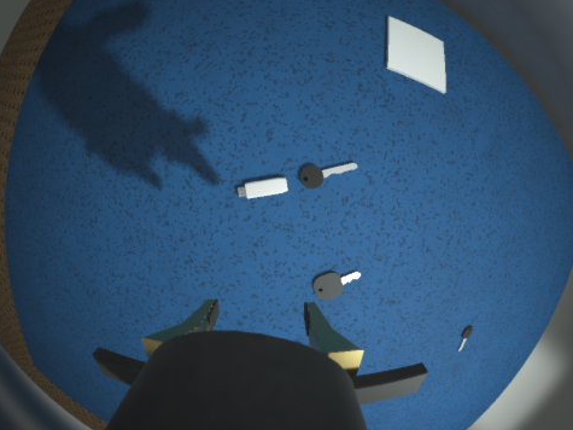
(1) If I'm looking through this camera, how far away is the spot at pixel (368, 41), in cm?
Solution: Roughly 17.6 cm.
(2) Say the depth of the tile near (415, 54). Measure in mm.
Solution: Roughly 175 mm.
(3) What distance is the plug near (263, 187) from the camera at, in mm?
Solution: Roughly 189 mm.
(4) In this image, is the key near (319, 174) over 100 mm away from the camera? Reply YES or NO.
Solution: YES.
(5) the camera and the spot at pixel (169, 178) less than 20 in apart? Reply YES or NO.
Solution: YES.
